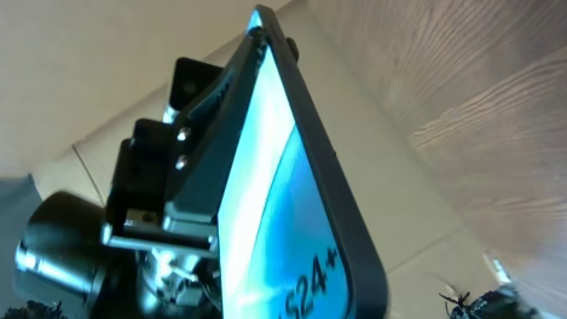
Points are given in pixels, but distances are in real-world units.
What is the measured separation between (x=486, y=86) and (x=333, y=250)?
0.499 metres

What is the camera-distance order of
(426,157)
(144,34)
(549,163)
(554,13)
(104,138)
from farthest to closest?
(104,138) → (426,157) → (144,34) → (549,163) → (554,13)

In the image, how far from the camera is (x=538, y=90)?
427mm

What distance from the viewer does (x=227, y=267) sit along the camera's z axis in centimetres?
14.7

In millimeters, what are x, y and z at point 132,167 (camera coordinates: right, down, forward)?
(-78, 4, 197)

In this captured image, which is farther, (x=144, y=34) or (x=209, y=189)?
(x=144, y=34)

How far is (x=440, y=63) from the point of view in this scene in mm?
567

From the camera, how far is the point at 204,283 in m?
0.217

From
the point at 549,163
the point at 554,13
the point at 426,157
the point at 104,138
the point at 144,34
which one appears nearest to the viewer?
the point at 554,13

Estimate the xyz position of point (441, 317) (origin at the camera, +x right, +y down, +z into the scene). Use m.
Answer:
(0.336, 0.337, 0.839)

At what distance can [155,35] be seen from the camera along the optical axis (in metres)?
0.673

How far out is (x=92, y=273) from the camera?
0.225m

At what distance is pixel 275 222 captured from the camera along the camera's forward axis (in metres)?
0.107

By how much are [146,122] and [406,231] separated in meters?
0.765

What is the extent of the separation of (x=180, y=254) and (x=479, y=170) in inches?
23.37

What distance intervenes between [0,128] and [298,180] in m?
0.726

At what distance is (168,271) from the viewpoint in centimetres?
21.1

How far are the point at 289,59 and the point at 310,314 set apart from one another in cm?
8.9

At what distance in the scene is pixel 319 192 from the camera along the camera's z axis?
0.282 feet

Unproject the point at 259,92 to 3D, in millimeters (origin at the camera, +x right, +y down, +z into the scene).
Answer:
(-9, -25, 148)

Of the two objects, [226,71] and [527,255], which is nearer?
[226,71]

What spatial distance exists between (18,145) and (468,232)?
93.0cm
